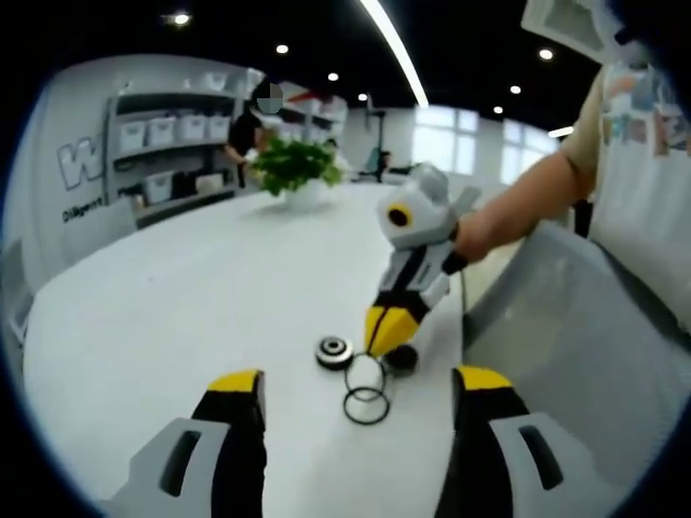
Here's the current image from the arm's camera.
### What's the camera depth reading for the spot at 446,152?
A. 8182 mm
B. 2090 mm
C. 4135 mm
D. 16189 mm
C.

### what is the distance from camera to the spot at 418,267 minus the distance to the spot at 431,403
A. 53 mm
B. 25 mm
C. 12 mm
A.

### What is the depth value of the spot at 537,334?
A. 101 mm
B. 188 mm
B.

